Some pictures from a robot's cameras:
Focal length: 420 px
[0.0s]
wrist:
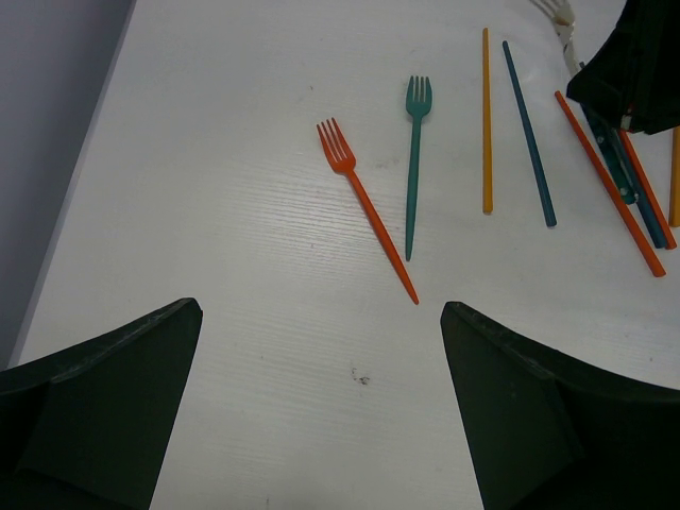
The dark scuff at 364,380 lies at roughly 13 inches from the camera.
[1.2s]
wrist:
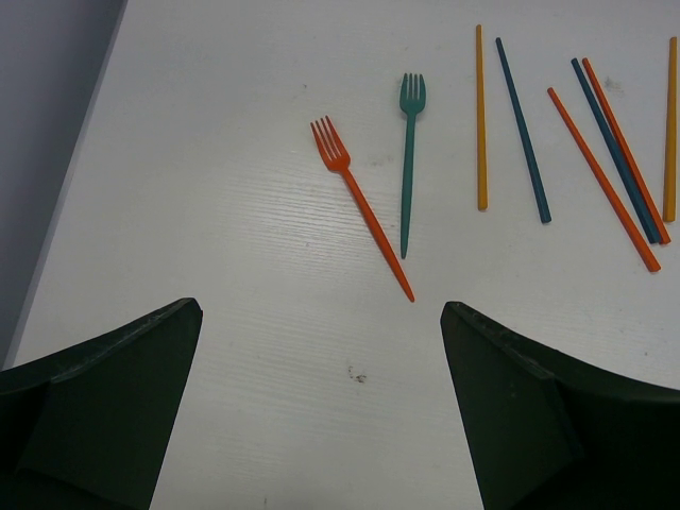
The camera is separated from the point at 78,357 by 4 inches.
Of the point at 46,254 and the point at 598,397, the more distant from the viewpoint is the point at 46,254.
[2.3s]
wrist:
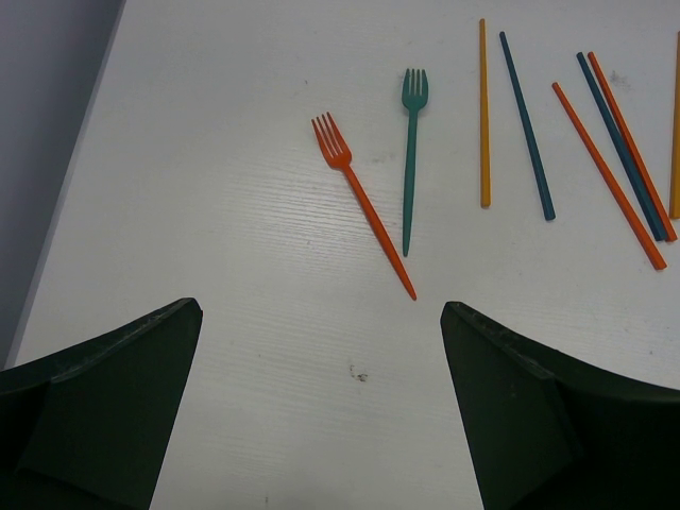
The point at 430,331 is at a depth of 13 inches.
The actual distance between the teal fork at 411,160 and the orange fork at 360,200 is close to 2 inches.
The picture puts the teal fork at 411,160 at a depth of 14 inches.
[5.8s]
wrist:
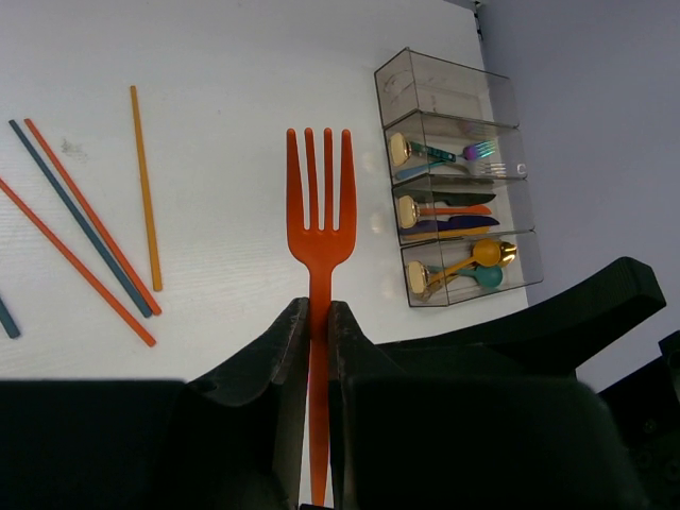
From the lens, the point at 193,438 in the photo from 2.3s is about 13 inches away.
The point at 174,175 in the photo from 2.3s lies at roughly 14 inches from the camera.
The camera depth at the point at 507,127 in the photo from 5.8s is 24 inches.
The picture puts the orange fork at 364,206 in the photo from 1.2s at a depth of 14 inches.
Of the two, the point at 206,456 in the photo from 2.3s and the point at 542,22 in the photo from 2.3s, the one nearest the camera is the point at 206,456 in the photo from 2.3s.
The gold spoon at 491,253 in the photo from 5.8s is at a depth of 24 inches.
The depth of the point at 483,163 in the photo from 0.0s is 14 inches.
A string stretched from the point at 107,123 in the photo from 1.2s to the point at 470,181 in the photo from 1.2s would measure 13 inches.
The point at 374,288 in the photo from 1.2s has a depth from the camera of 14 inches.
